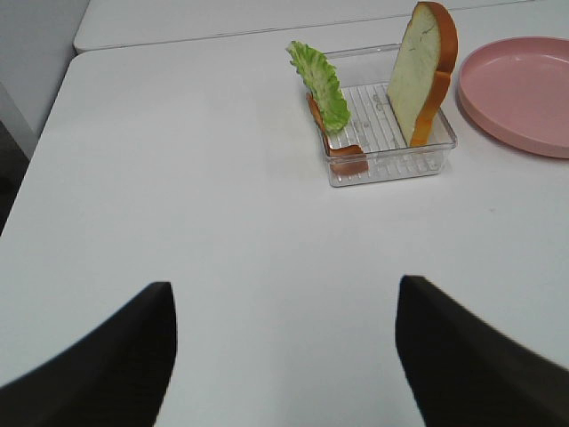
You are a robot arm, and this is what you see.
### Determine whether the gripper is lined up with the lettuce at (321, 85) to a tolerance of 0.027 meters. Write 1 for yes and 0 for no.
0

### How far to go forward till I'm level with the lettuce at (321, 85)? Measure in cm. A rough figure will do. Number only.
42

